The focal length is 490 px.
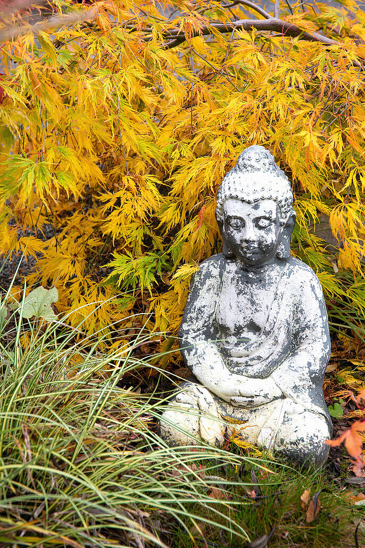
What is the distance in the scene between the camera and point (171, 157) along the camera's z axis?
3.10 metres

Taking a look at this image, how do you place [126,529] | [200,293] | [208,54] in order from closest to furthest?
1. [126,529]
2. [200,293]
3. [208,54]

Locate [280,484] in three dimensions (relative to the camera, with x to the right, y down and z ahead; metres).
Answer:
(0.47, 1.00, 2.35)

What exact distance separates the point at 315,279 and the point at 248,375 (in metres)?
0.64

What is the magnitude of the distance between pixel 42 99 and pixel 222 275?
1412 millimetres

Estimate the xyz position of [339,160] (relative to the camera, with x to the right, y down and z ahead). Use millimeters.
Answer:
(919, -667, 2862)

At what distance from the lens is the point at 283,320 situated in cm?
267

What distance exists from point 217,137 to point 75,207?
198cm

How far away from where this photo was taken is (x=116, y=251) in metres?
3.80

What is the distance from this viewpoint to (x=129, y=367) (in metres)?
2.39

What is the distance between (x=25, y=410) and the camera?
219 cm

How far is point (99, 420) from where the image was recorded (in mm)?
2465

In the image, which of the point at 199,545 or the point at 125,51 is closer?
the point at 199,545

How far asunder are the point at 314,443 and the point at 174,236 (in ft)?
6.10

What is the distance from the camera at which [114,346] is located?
128 inches

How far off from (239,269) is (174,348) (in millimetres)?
1068

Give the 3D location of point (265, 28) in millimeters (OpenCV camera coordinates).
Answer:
(573, -1699, 3379)

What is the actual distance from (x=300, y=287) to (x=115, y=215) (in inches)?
51.5

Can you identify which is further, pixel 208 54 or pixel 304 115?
pixel 208 54

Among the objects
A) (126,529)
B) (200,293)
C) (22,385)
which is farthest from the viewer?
(200,293)

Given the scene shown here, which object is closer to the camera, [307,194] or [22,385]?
[22,385]

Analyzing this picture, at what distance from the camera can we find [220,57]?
12.2ft

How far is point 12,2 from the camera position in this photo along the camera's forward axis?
256cm
